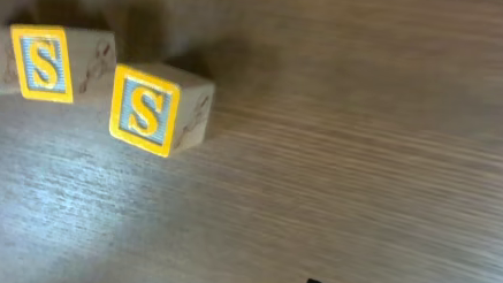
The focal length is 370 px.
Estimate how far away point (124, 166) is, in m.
0.209
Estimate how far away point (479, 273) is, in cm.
16.1
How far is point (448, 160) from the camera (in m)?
0.152
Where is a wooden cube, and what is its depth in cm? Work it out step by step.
Pixel: (161, 101)
Opposite edges: (112, 99), (207, 120)
Size in the image = √((207 − 112)² + (120 − 99)²) = 97 px
Real size ≈ 4.3 cm
Depth = focal length × real size ÷ size in the image = 370 × 4.3 ÷ 97 = 16.4 cm
